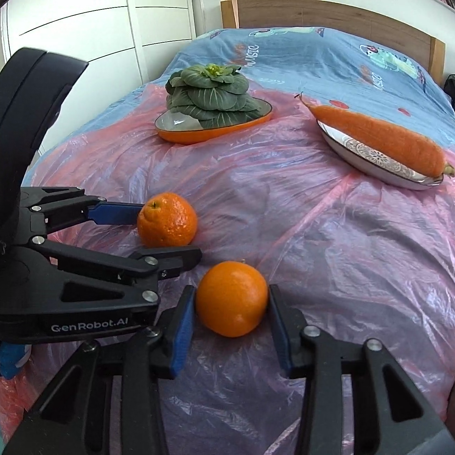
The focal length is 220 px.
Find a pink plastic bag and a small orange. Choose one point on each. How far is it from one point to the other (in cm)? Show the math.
Pink plastic bag: pixel (407, 269), depth ≈ 10.7 cm
Small orange: pixel (167, 222), depth ≈ 13.7 cm
Gap across the image ≈ 16.2 cm
Depth gap = 13.7 - 10.7 = 3.0 cm
Total distance = √(gap across the image² + depth gap²) = √(16.2² + 3.0²) = 16.5 cm
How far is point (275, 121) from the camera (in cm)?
23.3
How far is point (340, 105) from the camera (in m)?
0.316
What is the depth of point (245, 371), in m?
0.094
